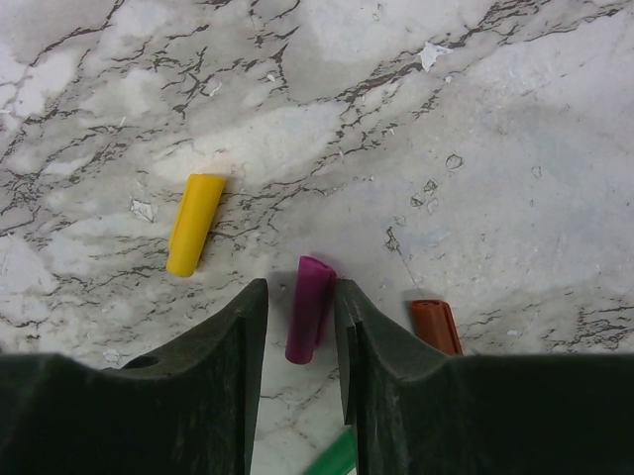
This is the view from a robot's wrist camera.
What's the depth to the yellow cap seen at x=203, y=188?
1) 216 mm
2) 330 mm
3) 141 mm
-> 3
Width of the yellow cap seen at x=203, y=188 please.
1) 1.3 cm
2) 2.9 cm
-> 1
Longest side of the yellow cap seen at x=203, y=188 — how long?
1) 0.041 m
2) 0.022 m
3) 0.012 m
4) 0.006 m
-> 1
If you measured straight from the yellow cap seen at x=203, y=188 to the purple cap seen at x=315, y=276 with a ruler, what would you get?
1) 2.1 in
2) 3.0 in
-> 1
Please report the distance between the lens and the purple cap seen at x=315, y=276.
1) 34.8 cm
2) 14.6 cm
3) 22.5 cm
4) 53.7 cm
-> 2
